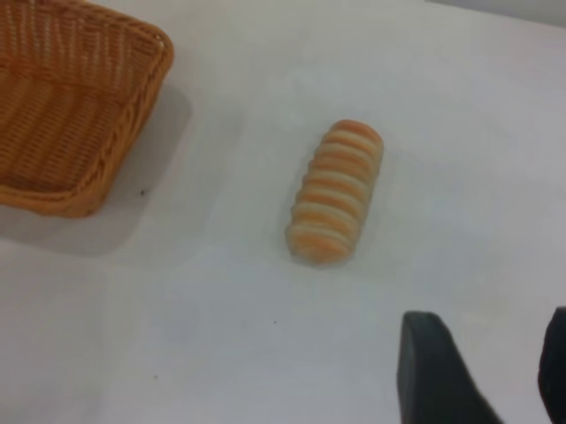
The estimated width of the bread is 0.06 meters.
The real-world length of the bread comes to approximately 0.14 meters.
